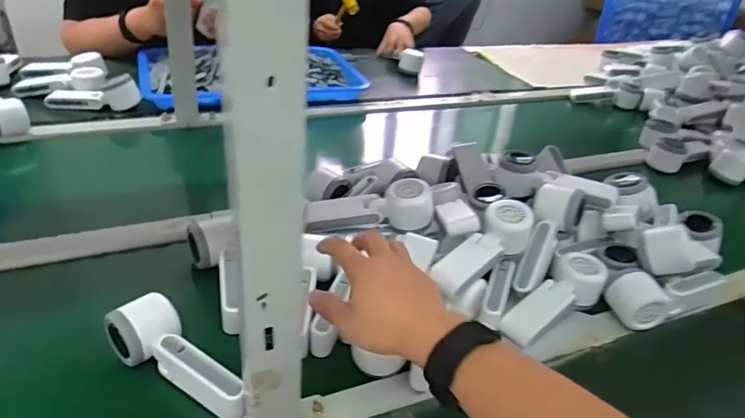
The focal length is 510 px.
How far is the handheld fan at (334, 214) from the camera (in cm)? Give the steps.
Edge pixels: (306, 205), (433, 204)
Physical size ≈ 16.3 cm
Size in the image = √((433 − 306)² + (205 − 204)²) = 127 px
Depth = focal length × physical size / size in the image = 510 × 16.3 / 127 = 65.5 cm
